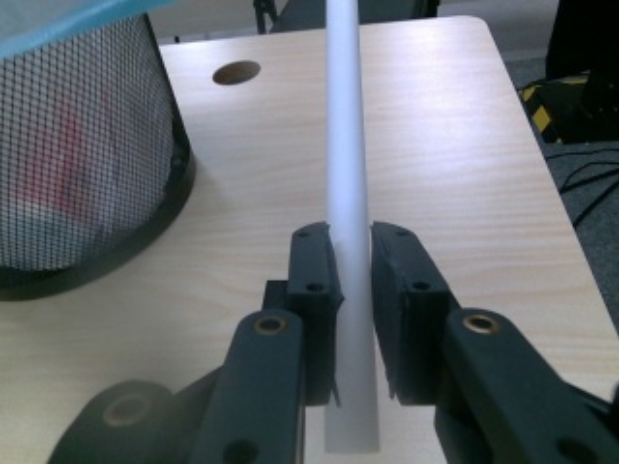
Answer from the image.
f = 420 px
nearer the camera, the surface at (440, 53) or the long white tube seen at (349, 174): the long white tube seen at (349, 174)
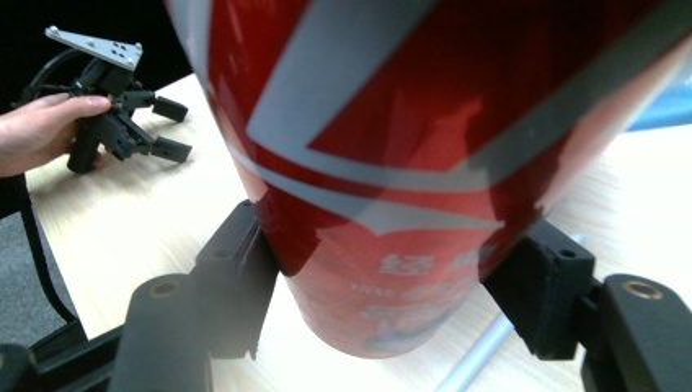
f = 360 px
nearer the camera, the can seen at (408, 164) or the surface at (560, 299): the can seen at (408, 164)
